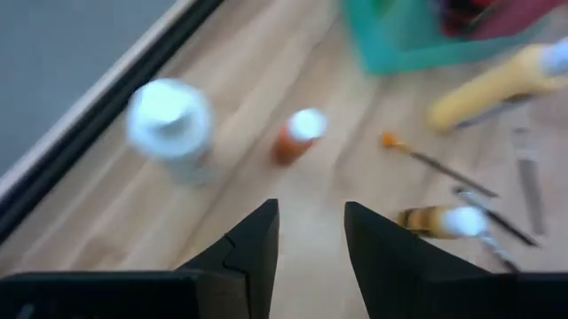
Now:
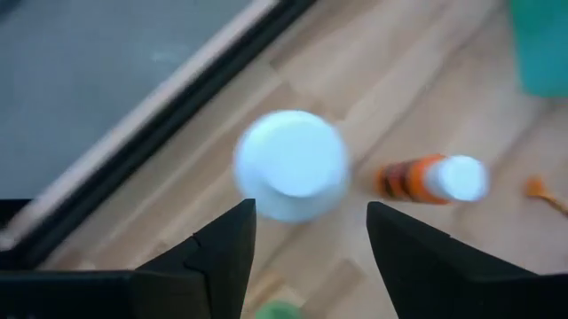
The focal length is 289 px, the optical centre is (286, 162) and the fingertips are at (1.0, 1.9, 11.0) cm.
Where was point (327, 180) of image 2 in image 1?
[184, 109]
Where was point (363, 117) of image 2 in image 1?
[253, 107]
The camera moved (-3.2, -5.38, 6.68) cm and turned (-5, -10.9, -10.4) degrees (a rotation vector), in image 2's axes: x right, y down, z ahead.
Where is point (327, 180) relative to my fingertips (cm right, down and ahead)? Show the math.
Same point in image 1: (184, 109)
Lens distortion: small
Corrected for the turn = (184, 109) rotated by (5, 10.9, 10.4) degrees = (254, 73)
Parallax in y = 73 - 180 = -107 px
Pixels from centre = 73 - 162 = -89 px
Depth = (focal length * move down - pixels from centre * move ahead) / parallax = (289 * (-5.38) - (-89) * 6.68) / (-107) = (-1554.82 - (-594.52)) / (-107) = -960.3 / (-107) = 9.0 cm
Right of the camera = (x - centre x) * depth / focal length = (327 - 286) * 9.0 / 289 = 1.3 cm
Down from the camera = (y - centre y) * depth / focal length = (180 - 162) * 9.0 / 289 = 0.6 cm
From the fingertips = (right, down, depth) - fingertips = (1.3, 0.6, 9.0) - (1.0, 1.9, 11.0) = (0.3, -1.3, -2.0) cm
Is that point where the fingertips would close? no
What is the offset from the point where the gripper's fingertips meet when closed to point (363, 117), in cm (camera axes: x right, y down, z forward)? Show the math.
Same point in image 1: (253, 107)
Lens distortion: small
Corrected for the turn = (253, 107) rotated by (5, 10.9, 10.4) degrees = (321, 80)
Parallax in x = 321 - 363 = -42 px
Pixels from centre = 321 - 286 = 35 px
Depth = (focal length * move right - pixels from centre * move ahead) / parallax = (289 * (-3.2) - 35 * 6.68) / (-42) = (-924.8 - 233.8) / (-42) = -1158.6 / (-42) = 27.6 cm
Right of the camera = (x - centre x) * depth / focal length = (363 - 286) * 27.6 / 289 = 7.4 cm
Down from the camera = (y - centre y) * depth / focal length = (117 - 162) * 27.6 / 289 = -4.3 cm
From the fingertips = (right, down, depth) - fingertips = (7.4, -4.3, 27.6) - (1.0, 1.9, 11.0) = (6.4, -6.2, 16.6) cm
Is that point where the fingertips would close? no
